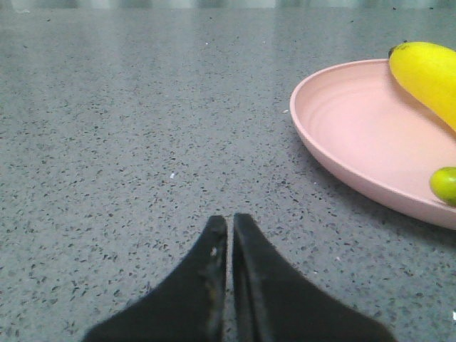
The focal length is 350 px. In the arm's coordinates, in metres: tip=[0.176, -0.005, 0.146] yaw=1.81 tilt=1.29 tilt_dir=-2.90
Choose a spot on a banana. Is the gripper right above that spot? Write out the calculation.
Banana: pixel (422, 65)
Spot straight below the gripper: (222, 319)
Offset right in the picture ≈ 0.140 m
Offset up in the picture ≈ 0.170 m
Picture right, in the arm's axes = (cos(yaw), sin(yaw)) = (cos(1.81), sin(1.81)) = (-0.237, 0.972)
Picture up, in the arm's axes = (-sin(yaw), cos(yaw)) = (-0.972, -0.237)
Move = offset right · picture right + offset up · picture up = 0.140 · (-0.237, 0.972) + 0.170 · (-0.972, -0.237) = (-0.198, 0.096) m
Goal = tip + move = (0.176, -0.005) + (-0.198, 0.096) = (-0.022, 0.091) m
Length of the move = √((-0.198)² + 0.096²) = 0.220 m
Lined up (within 0.02 m)? 0.220 ≥ 0.02, so no
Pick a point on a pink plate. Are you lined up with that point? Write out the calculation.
Pink plate: pixel (372, 135)
Spot straight below the gripper: (222, 319)
Offset right in the picture ≈ 0.106 m
Offset up in the picture ≈ 0.138 m
Picture right, in the arm's axes = (cos(yaw), sin(yaw)) = (cos(1.81), sin(1.81)) = (-0.237, 0.972)
Picture up, in the arm's axes = (-sin(yaw), cos(yaw)) = (-0.972, -0.237)
Move = offset right · picture right + offset up · picture up = 0.106 · (-0.237, 0.972) + 0.138 · (-0.972, -0.237) = (-0.159, 0.070) m
Goal = tip + move = (0.176, -0.005) + (-0.159, 0.070) = (0.017, 0.065) m
Length of the move = √((-0.159)² + 0.070²) = 0.174 m
Lined up (within 0.02 m)? 0.174 ≥ 0.02, so no
